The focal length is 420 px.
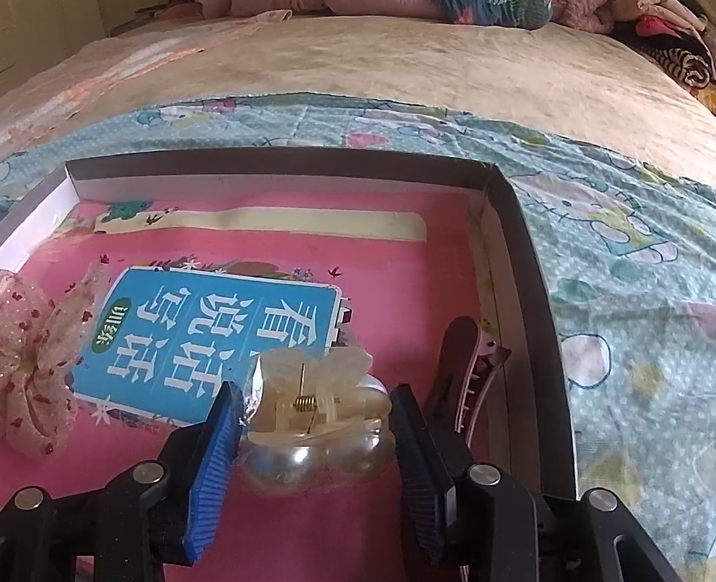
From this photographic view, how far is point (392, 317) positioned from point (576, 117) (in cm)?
38.3

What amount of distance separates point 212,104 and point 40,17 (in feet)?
7.929

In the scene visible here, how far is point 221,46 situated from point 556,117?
0.624 metres

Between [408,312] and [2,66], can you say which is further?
[2,66]

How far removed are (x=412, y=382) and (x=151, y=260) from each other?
15.5 centimetres

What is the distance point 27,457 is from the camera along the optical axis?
0.124 m

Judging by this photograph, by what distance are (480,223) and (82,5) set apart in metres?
2.943

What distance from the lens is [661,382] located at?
0.150 meters

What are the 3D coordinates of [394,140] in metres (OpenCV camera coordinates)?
(0.031, -0.121, 0.319)

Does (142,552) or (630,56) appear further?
(630,56)

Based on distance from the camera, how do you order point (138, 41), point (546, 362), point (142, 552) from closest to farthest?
point (142, 552) → point (546, 362) → point (138, 41)

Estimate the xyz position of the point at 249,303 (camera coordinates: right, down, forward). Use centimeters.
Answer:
(-5.0, 0.6, 18.8)

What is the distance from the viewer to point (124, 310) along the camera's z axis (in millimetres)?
183

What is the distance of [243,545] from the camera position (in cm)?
11.5

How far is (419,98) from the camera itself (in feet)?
1.301

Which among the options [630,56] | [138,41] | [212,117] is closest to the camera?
[212,117]

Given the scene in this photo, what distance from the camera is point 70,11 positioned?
1.647 metres

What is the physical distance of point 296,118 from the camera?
352mm

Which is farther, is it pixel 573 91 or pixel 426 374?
pixel 573 91

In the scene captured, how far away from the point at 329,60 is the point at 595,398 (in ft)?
1.738

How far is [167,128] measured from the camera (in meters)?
0.351

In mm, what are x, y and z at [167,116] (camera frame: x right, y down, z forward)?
(-194, -182, 369)

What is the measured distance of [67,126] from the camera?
1.401ft
